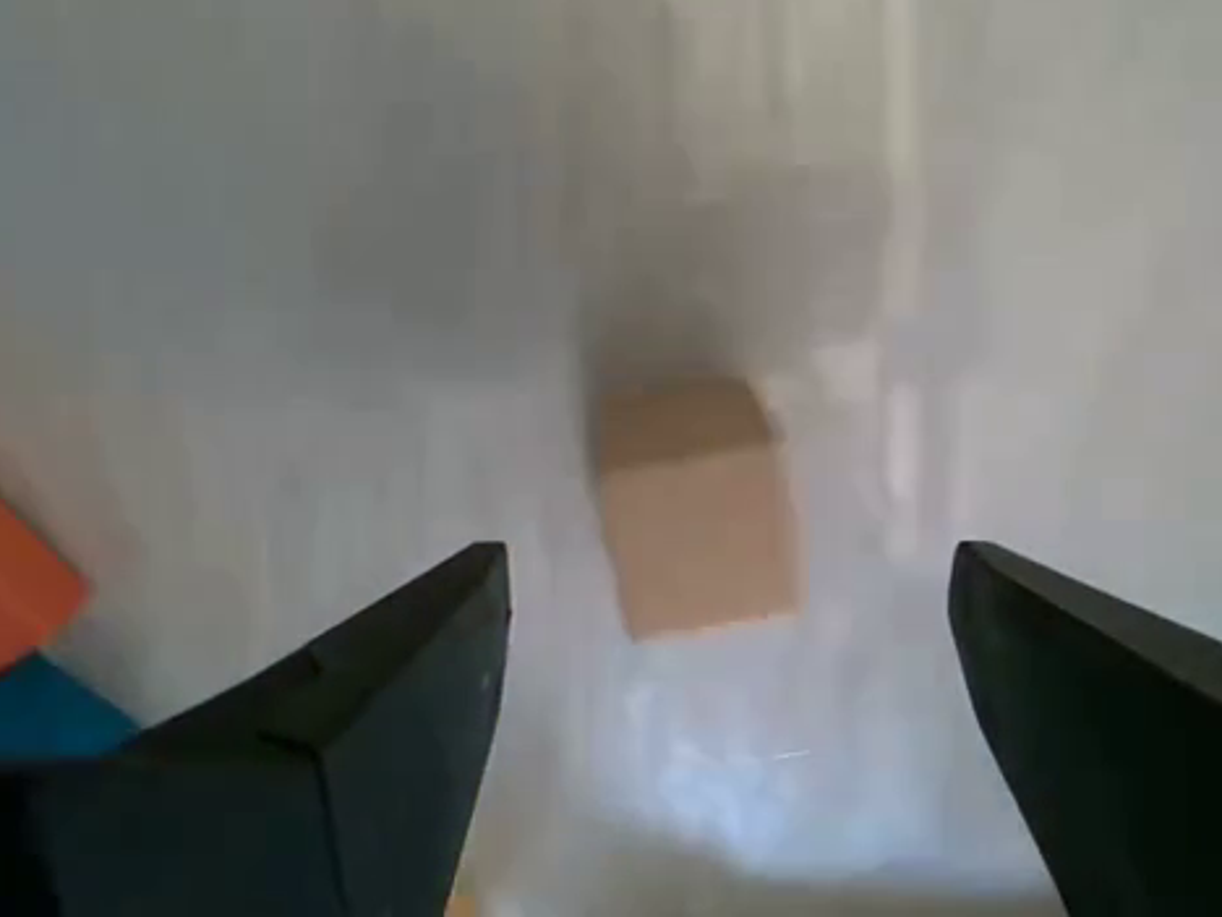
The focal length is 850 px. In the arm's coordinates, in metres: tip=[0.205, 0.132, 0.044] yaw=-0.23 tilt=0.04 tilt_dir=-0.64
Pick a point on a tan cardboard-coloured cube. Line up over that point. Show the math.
Tan cardboard-coloured cube: pixel (690, 474)
Where the gripper would land: (701, 522)
Error right in the picture ≈ -0.002 m
Error up in the picture ≈ 0.008 m
Picture right, in the arm's axes = (cos(yaw), sin(yaw)) = (cos(-0.23), sin(-0.23)) = (0.974, -0.228)
Picture up, in the arm's axes = (-sin(yaw), cos(yaw)) = (0.228, 0.974)
Move = error right × picture right + error up × picture up = -0.002 × (0.974, -0.228) + 0.008 × (0.228, 0.974) = (0.000, 0.008) m
Goal = tip + move = (0.205, 0.132) + (0.000, 0.008) = (0.205, 0.140) m
Distance to move = √(0.000² + 0.008²) = 0.008 m
Lined up to begin with (within 0.02 m)? 0.008 < 0.02, so yes
